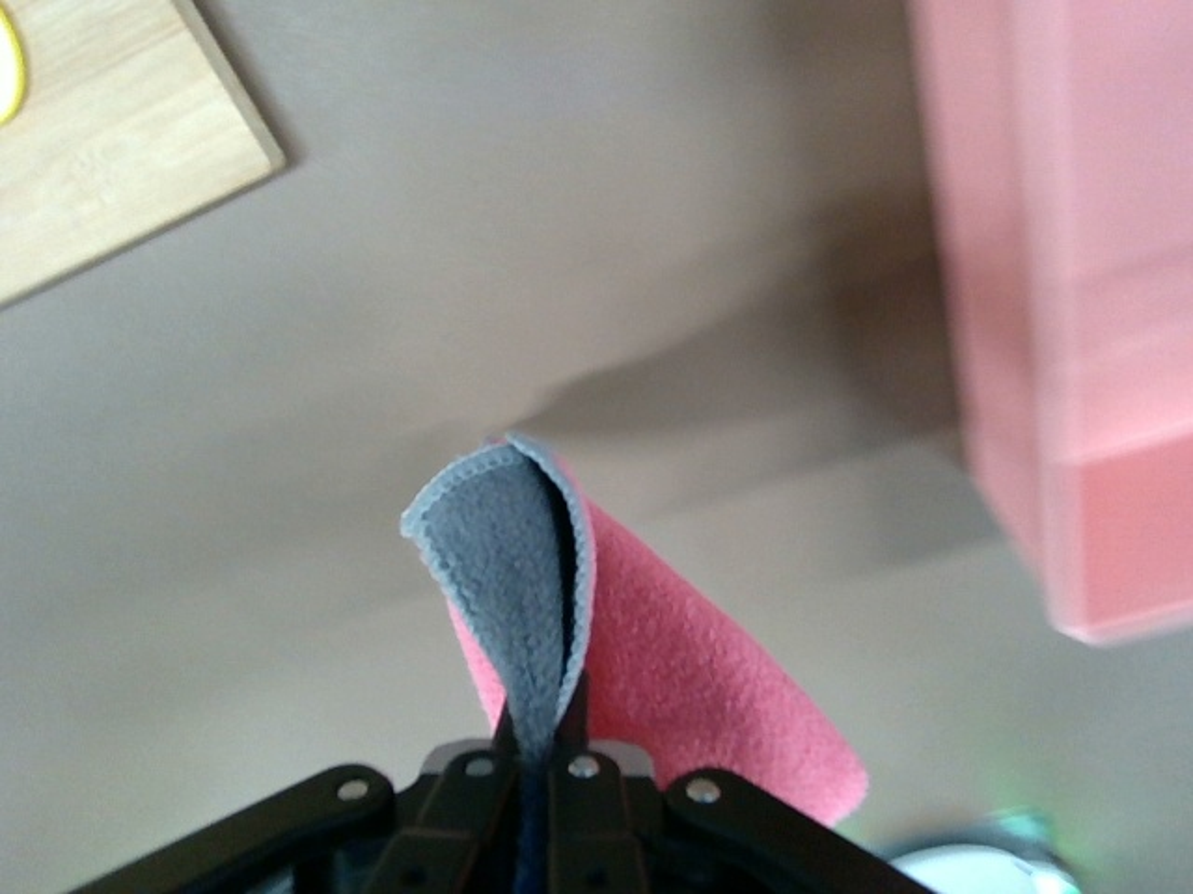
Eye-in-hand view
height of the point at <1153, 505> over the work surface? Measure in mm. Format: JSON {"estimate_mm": 42}
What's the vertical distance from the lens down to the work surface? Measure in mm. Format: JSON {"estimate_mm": 315}
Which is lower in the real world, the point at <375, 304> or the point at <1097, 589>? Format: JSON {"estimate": "point at <375, 304>"}
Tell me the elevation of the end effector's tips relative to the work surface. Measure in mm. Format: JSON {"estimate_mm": 207}
